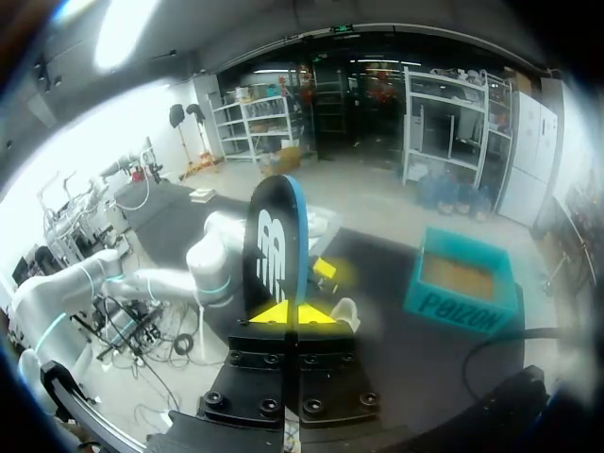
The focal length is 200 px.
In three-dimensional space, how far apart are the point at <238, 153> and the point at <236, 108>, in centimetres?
124.0 centimetres

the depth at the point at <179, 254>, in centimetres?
95.2 centimetres

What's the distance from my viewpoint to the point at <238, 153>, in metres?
4.868 metres

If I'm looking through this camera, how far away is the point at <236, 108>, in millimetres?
4068 millimetres

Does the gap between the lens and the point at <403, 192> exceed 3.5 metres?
no

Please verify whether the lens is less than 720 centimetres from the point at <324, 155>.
yes

